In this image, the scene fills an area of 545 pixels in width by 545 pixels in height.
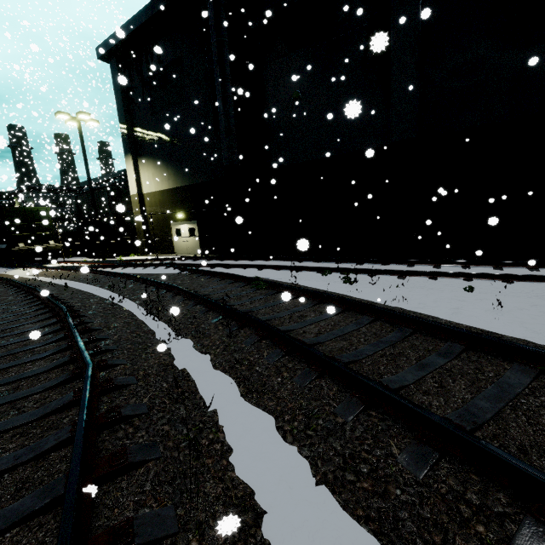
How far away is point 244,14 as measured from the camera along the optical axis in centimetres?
1441

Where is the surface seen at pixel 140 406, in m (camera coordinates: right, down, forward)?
(-1.53, 1.55, 3.15)

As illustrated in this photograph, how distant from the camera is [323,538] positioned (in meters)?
1.84

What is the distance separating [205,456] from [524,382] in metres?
3.56

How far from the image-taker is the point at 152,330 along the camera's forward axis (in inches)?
231

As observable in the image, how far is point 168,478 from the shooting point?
2.27 meters

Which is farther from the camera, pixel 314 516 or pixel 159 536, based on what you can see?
pixel 314 516

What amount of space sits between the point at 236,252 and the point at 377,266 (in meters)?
9.34

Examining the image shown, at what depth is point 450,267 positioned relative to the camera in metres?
9.52

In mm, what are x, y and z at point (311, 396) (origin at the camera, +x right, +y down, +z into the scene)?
(453, 1448, 3184)

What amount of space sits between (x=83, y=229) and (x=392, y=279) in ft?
120

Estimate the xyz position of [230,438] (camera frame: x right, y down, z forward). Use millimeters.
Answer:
(-426, 1681, 2752)

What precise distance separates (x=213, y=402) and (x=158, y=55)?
23.1 m

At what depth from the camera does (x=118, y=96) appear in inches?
821

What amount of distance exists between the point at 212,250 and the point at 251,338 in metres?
15.2

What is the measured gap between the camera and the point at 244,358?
4227mm

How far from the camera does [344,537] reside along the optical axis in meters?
1.83

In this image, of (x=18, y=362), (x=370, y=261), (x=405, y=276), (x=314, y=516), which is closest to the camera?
(x=314, y=516)

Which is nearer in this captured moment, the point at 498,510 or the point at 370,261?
the point at 498,510

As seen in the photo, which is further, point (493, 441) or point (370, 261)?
point (370, 261)

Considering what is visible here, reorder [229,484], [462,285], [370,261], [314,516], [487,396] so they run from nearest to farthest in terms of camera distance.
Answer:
[314,516] → [229,484] → [487,396] → [462,285] → [370,261]

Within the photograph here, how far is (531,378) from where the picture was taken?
3.13m

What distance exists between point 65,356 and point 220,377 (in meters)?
2.93
